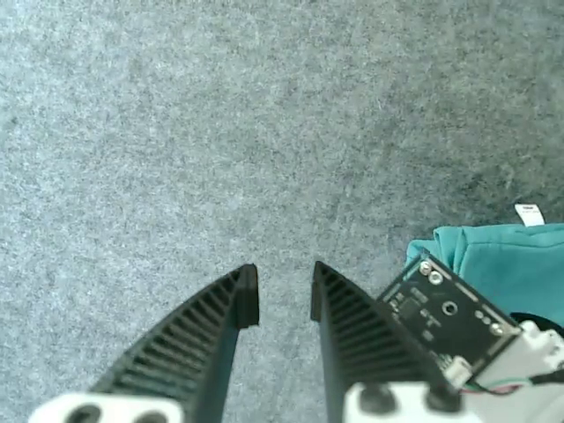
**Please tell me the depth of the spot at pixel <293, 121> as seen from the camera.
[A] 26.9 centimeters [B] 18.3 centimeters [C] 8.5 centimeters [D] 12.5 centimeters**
A

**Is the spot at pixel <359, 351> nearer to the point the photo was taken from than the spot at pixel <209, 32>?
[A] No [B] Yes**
B

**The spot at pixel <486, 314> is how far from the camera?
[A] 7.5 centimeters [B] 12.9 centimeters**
B

